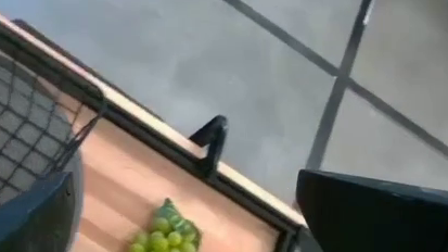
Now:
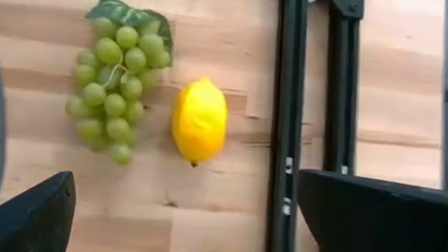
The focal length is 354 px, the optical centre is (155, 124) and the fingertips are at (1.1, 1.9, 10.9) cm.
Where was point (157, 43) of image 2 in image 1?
[191, 251]
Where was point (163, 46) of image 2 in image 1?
out of view
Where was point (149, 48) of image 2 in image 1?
out of view
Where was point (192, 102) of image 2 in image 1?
out of view
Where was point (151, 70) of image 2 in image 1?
out of view
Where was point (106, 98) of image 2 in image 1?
out of view
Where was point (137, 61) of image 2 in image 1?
out of view
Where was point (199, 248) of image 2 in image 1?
out of view
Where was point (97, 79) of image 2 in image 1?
out of view
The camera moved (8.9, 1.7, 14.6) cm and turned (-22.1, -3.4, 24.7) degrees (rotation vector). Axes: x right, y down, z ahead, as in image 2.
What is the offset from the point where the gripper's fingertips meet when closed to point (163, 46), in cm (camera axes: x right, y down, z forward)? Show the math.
Same point in image 1: out of view, so can't triangulate
Depth by eye ≈ 28.0 cm
Right of the camera = (x - centre x) × depth / focal length = (163 - 155) × 28.0 / 354 = 0.6 cm
Down from the camera = (y - centre y) × depth / focal length = (46 - 124) × 28.0 / 354 = -6.2 cm
Offset = (right, down, depth) - fingertips = (0.6, -6.2, 28.0) - (1.1, 1.9, 10.9) = (-0.5, -8.1, 17.1) cm
Between the fingers? no
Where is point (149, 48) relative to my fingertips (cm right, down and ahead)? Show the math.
Same point in image 1: out of view, so can't triangulate
Depth by eye ≈ 27.6 cm
Right of the camera = (x - centre x) × depth / focal length = (149 - 155) × 27.6 / 354 = -0.5 cm
Down from the camera = (y - centre y) × depth / focal length = (48 - 124) × 27.6 / 354 = -5.9 cm
Offset = (right, down, depth) - fingertips = (-0.5, -5.9, 27.6) - (1.1, 1.9, 10.9) = (-1.6, -7.8, 16.7) cm
Between the fingers? no
